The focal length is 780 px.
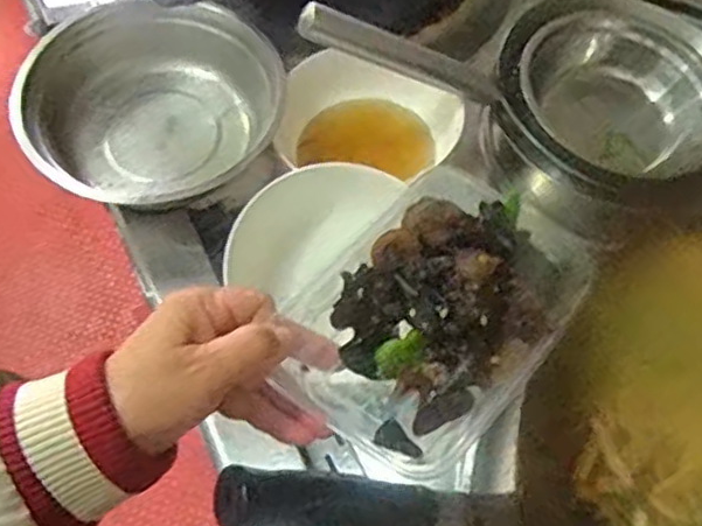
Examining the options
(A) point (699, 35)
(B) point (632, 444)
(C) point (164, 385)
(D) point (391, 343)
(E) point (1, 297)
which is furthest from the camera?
(E) point (1, 297)

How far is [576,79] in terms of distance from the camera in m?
0.844

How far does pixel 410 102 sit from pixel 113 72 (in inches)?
12.81

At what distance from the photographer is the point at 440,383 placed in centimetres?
40.0

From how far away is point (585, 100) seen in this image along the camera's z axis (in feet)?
2.800

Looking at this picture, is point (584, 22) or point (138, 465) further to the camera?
point (584, 22)

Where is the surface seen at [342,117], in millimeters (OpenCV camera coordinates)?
(-9, -158, 841)

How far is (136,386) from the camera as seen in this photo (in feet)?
1.138

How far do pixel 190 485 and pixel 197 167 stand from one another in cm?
78.0

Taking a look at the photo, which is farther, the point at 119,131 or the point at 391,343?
the point at 119,131

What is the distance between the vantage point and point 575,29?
2.727 ft

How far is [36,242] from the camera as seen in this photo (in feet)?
5.892

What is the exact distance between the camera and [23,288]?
178.2 cm

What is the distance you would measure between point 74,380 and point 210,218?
19.17 inches

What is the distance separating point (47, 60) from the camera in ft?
2.672

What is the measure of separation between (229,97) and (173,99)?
0.068m

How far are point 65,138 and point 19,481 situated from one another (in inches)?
22.82

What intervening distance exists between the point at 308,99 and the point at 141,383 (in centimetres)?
52.8

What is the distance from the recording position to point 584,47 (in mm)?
827

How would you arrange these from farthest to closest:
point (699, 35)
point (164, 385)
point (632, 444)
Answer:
point (699, 35) > point (632, 444) > point (164, 385)

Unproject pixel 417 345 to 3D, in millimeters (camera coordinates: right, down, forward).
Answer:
(35, 43, 411)

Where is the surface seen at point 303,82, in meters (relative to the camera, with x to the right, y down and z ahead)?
(-0.050, -0.188, 0.809)
